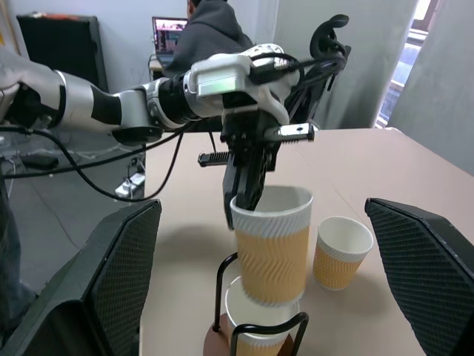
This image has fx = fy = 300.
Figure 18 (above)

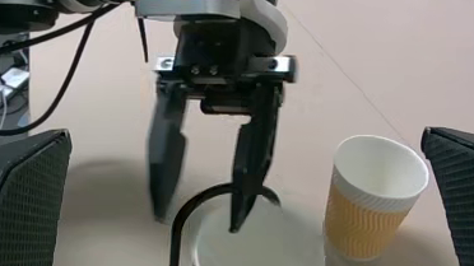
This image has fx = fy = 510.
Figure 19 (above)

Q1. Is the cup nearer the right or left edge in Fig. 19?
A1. right

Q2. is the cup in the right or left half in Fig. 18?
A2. right

